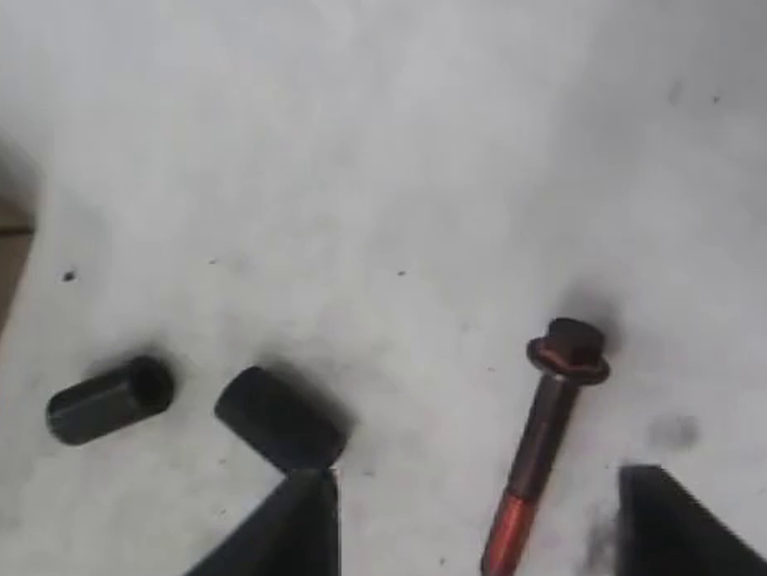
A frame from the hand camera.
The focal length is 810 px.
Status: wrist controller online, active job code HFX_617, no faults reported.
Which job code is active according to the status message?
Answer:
HFX_617
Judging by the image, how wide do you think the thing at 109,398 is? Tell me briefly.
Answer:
roughly 1.7cm
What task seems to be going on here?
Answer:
Picking up small metal parts
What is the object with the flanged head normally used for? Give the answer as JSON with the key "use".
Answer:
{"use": "fastening parts together"}
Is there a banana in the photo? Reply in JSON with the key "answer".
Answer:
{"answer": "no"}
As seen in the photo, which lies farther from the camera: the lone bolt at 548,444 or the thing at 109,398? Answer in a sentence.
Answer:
It would be the thing at 109,398.
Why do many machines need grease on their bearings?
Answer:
Grease reduces friction and wear so the bearings can turn smoothly.
